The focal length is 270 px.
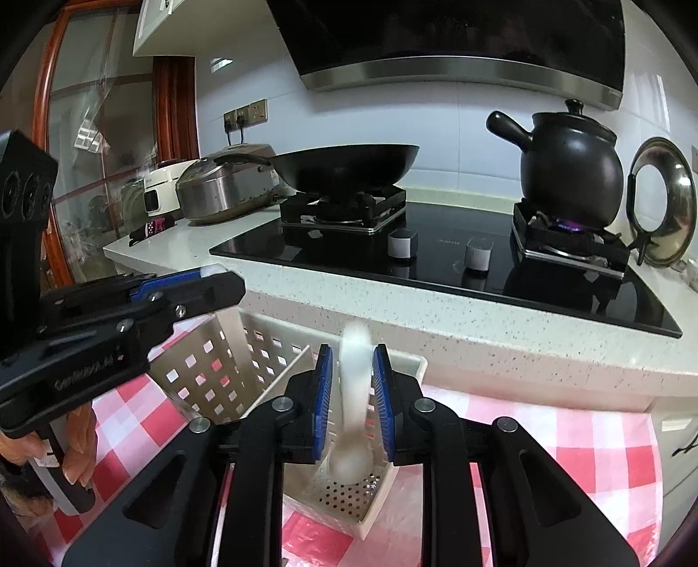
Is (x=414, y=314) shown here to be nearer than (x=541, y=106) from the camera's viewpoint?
Yes

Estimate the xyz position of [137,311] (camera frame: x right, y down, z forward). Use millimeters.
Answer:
(-82, 9, 79)

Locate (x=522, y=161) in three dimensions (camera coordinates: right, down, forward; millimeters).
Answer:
(302, -223, 364)

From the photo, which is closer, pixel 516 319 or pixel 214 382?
pixel 214 382

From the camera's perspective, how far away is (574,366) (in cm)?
17.6

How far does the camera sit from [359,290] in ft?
0.998

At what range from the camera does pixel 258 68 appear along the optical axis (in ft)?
2.416

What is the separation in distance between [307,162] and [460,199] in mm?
466

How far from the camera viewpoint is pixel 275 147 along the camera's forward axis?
880 mm

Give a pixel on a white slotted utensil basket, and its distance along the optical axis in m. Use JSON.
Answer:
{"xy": [205, 375], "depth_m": 0.170}

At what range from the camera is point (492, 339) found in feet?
0.697

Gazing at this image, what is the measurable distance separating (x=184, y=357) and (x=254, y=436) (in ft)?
0.408

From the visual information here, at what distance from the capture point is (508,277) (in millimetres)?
303

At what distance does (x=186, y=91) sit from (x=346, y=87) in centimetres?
89.2

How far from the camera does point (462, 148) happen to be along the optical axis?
632 millimetres

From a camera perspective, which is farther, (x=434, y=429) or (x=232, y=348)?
(x=232, y=348)

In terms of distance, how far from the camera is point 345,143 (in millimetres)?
771

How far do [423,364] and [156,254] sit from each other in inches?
24.91
